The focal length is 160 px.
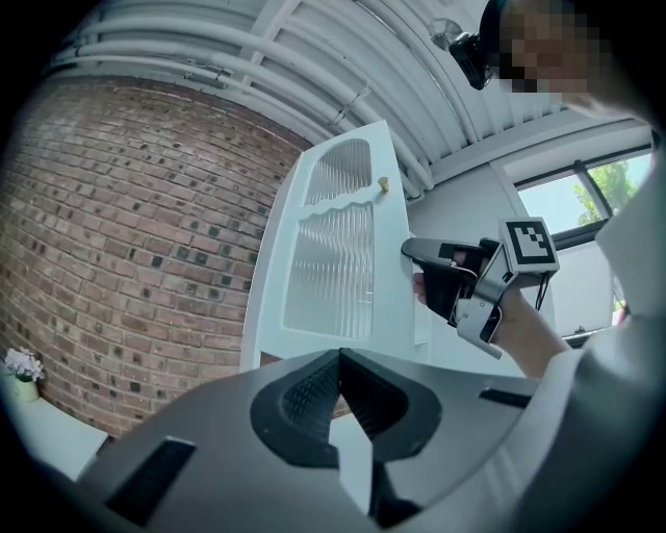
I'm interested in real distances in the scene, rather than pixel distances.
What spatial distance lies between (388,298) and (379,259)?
62 millimetres

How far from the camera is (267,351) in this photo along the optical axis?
285 mm

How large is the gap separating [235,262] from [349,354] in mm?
632

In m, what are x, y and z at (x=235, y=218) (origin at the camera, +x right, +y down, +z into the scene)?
(-0.429, -0.214, 0.594)

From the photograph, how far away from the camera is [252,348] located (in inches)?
12.49

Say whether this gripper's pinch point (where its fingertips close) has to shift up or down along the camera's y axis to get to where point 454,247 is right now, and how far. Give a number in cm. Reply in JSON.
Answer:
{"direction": "up", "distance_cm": 7.8}

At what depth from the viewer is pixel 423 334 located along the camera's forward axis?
83.5cm

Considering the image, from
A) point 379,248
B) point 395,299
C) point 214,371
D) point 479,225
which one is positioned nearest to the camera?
point 395,299

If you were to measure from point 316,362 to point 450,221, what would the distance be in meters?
1.60

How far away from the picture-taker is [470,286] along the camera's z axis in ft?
0.53

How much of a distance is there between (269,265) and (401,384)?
35.7 centimetres

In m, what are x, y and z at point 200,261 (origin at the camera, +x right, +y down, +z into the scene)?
(-0.506, -0.022, 0.483)

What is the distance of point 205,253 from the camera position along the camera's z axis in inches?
19.66

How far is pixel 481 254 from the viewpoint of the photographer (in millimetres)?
142

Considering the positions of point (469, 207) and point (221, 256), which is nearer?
point (221, 256)

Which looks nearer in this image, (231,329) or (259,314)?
(259,314)

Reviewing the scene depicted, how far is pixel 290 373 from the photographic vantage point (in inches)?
2.66

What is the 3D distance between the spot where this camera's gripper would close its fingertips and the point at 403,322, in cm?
9.7

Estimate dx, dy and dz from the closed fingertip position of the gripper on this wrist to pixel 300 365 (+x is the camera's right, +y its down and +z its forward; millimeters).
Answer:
(-27, 0, -34)

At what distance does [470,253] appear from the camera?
14.9 centimetres

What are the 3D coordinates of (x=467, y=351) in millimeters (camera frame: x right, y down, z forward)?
(931, 589, 829)

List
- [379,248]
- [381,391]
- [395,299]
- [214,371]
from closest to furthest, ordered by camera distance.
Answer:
[381,391], [395,299], [379,248], [214,371]

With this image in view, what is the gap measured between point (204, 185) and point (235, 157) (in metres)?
0.24

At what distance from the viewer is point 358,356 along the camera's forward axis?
8.9 centimetres

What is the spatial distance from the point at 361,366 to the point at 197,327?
0.64 m

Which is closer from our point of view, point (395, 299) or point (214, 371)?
point (395, 299)

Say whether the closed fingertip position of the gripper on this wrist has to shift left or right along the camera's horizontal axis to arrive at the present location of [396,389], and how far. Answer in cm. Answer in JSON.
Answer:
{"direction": "right", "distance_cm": 1.8}
